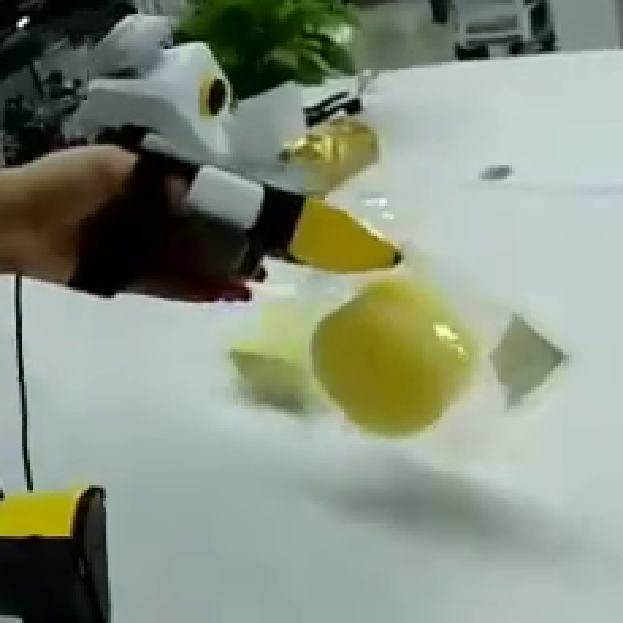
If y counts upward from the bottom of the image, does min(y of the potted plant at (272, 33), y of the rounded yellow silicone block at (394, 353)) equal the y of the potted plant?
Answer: No.
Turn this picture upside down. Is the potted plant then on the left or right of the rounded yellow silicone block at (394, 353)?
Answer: Right.
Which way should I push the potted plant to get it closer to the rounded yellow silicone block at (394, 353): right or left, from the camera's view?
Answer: Right.
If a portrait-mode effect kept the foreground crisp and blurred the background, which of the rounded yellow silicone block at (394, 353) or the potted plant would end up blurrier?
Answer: The potted plant.
